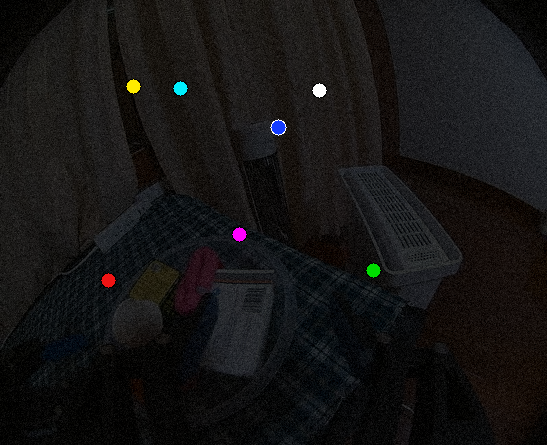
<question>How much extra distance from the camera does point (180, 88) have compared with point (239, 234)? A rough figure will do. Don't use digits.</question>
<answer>seven centimetres</answer>
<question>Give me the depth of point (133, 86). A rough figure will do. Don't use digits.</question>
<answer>thirty-five centimetres</answer>
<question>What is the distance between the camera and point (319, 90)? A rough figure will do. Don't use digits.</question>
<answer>seventy-three centimetres</answer>
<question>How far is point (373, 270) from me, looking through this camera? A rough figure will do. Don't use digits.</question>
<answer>fifty-three centimetres</answer>
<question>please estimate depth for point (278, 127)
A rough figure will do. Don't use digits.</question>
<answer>seventy-three centimetres</answer>
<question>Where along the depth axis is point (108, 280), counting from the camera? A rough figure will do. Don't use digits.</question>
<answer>thirty centimetres</answer>
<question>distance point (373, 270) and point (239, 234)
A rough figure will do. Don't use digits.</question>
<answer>forty centimetres</answer>
